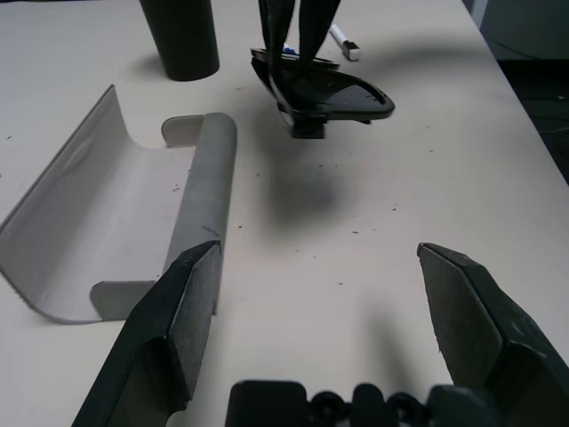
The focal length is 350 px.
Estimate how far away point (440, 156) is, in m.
0.249
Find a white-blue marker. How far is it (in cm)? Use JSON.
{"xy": [342, 39], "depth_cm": 40.4}
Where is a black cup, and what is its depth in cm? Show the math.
Pixel: (181, 36)
Edges: (154, 42), (214, 33)
Span in pixels = √((214 − 154)² + (42 − 33)²) = 61 px
Actual span ≈ 6.3 cm
Depth = focal length × actual span ÷ span in pixels = 350 × 6.3 ÷ 61 = 36.1 cm
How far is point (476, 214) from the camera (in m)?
0.205
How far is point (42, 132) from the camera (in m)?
0.312
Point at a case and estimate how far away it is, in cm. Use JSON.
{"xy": [106, 222], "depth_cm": 21.7}
